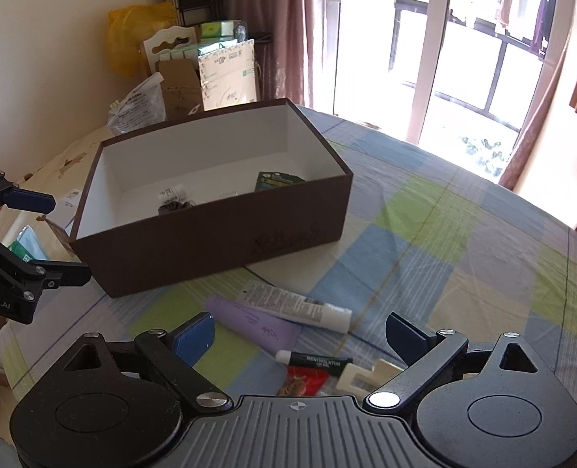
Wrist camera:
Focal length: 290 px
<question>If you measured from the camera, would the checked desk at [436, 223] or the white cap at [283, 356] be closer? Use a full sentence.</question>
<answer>In the comparison between the checked desk at [436, 223] and the white cap at [283, 356], the closer to the camera is the white cap.</answer>
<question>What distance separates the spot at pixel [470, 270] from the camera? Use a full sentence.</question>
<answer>From the lens, the spot at pixel [470, 270] is about 37.3 cm away.</answer>
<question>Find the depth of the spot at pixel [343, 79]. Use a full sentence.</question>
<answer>The distance from the camera to the spot at pixel [343, 79] is 174.2 cm.</answer>
